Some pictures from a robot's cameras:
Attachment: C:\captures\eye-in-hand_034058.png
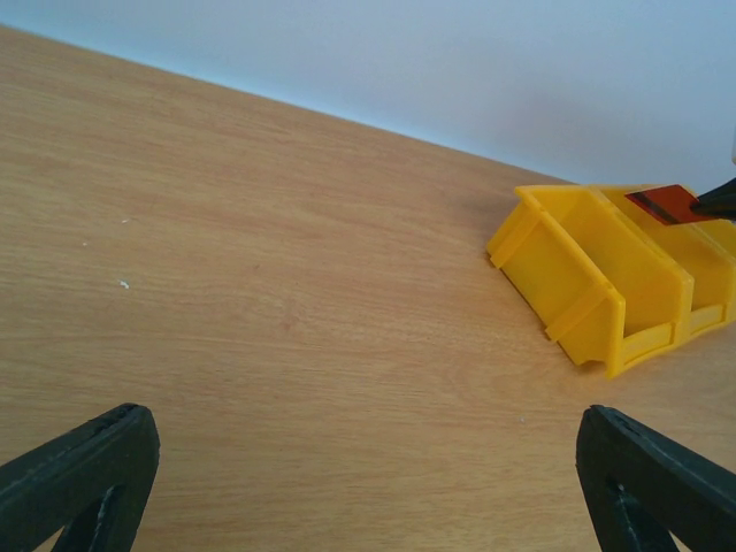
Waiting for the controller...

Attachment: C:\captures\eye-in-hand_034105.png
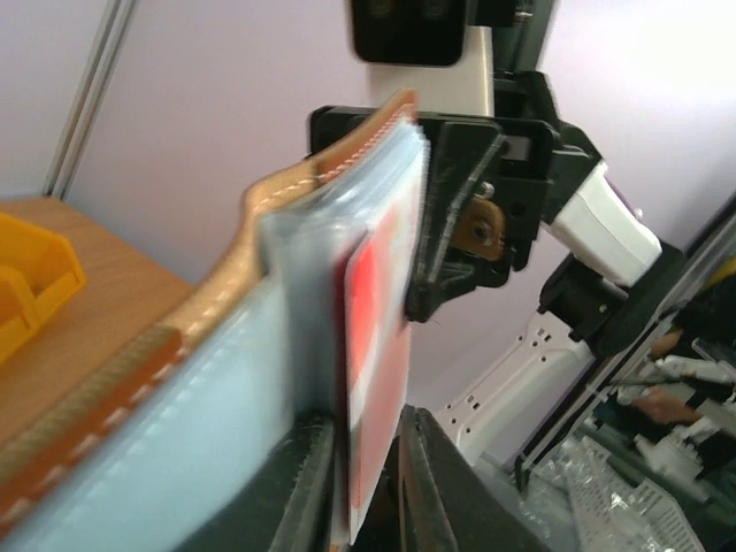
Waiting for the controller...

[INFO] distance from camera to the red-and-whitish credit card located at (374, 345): 88 millimeters
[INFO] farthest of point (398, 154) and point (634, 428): Point (634, 428)
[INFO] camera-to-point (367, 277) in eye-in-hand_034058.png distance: 379 millimeters
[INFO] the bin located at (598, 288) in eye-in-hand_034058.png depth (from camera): 357 millimeters
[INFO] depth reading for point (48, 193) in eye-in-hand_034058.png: 322 millimeters
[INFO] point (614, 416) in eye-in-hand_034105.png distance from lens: 1312 millimeters
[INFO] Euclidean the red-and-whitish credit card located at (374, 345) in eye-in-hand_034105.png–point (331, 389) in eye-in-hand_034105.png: 13 millimeters
